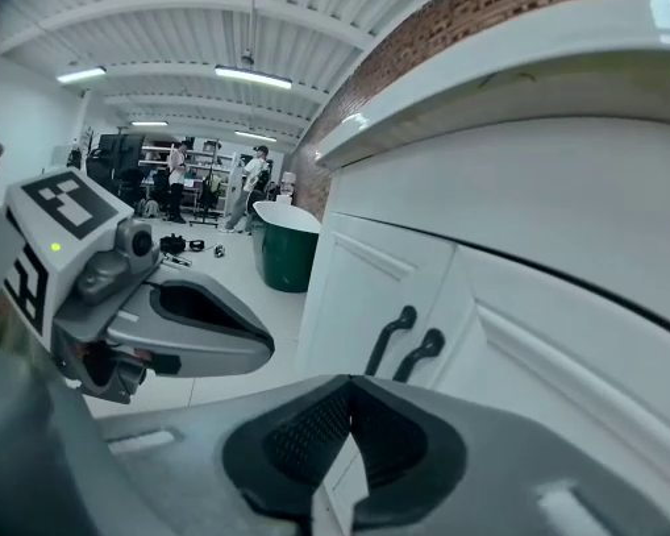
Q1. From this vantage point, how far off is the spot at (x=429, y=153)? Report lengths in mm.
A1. 162 millimetres.

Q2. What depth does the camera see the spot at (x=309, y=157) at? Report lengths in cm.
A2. 309.9 centimetres.

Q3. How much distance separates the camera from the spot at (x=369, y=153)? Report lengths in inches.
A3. 10.0 inches.

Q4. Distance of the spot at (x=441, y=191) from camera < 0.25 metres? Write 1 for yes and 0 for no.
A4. 1

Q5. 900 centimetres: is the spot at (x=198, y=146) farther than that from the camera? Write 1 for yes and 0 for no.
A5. 0

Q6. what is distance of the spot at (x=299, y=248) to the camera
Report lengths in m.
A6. 1.515 metres.

